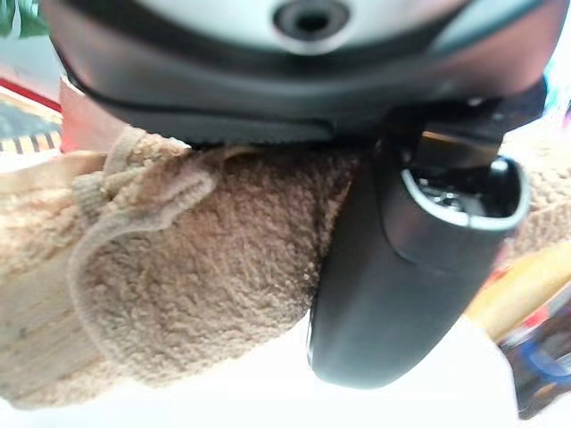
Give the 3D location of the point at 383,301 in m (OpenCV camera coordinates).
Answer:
(0.021, 0.019, 0.069)

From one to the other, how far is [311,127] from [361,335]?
58 millimetres

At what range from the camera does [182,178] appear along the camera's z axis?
0.073m

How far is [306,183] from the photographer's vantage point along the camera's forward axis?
78 mm

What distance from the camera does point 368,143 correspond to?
0.071 m

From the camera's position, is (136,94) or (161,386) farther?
(161,386)

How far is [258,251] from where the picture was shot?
0.077 m

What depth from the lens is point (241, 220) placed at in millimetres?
76

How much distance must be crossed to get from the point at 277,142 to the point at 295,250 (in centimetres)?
3.1

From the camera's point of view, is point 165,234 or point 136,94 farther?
point 165,234

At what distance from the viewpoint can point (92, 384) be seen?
91 millimetres

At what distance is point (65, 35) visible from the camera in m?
0.040

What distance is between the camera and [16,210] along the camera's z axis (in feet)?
0.286

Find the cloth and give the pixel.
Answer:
[178,276]

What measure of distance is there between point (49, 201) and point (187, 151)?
0.055m

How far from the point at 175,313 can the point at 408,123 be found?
80 millimetres

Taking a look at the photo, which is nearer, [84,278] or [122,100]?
[122,100]

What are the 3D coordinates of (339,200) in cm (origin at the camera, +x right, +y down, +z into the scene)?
(1.1, -0.7, 7.7)
